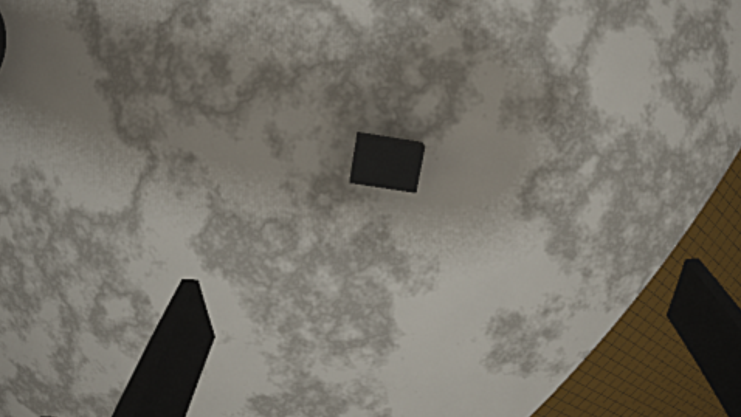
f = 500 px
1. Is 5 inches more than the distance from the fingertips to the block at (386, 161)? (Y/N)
N
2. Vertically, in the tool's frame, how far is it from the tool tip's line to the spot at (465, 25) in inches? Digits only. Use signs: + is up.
0.5
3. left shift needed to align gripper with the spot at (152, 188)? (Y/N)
Y
